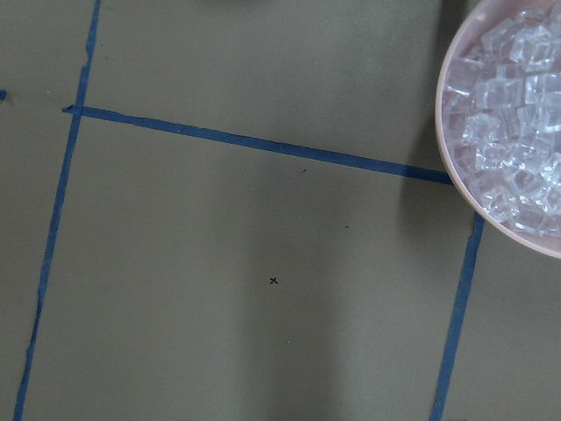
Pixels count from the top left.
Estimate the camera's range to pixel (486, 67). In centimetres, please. It's about 29.8 cm away.
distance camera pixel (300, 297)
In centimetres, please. That's 38.2 cm.
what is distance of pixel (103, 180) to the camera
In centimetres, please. I'd say 41.5 cm.
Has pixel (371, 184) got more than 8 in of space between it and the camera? yes
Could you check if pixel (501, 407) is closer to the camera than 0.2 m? no
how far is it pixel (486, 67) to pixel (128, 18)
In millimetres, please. That's roughly 340 mm.
